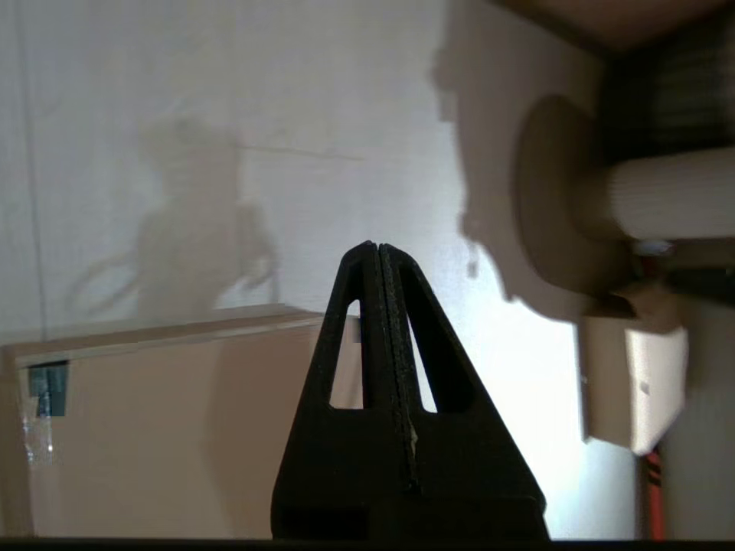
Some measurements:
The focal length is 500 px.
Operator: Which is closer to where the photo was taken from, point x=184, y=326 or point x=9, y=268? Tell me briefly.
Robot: point x=9, y=268
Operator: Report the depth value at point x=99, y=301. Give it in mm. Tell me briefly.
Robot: Looks like 471 millimeters.
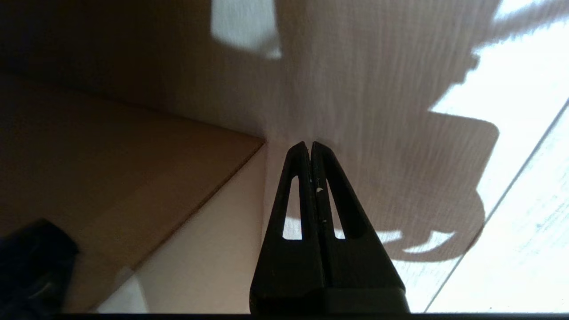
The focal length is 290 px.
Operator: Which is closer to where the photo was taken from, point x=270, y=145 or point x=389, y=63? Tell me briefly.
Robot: point x=389, y=63
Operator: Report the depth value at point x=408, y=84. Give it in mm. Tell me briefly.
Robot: Looks like 119 millimeters.
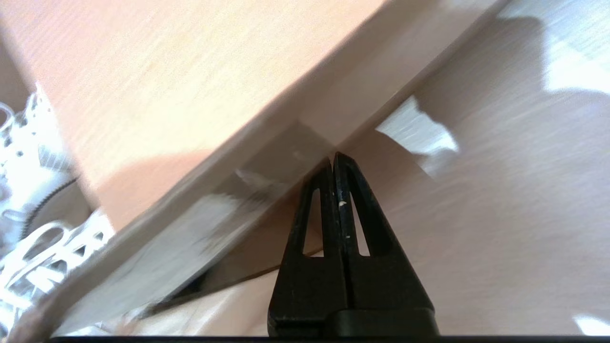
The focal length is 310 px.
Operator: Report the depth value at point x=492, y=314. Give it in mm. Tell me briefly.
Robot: Looks like 132 millimeters.
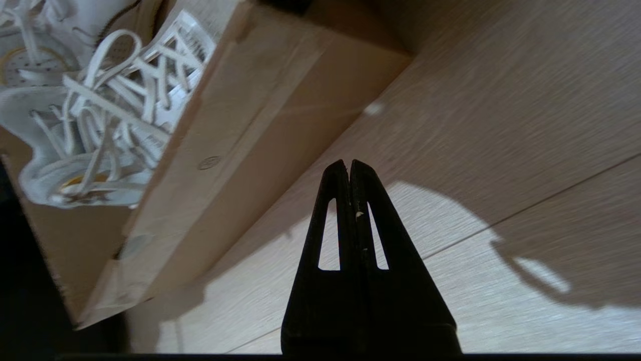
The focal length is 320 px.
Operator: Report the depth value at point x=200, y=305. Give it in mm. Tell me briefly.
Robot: Looks like 371 millimeters.
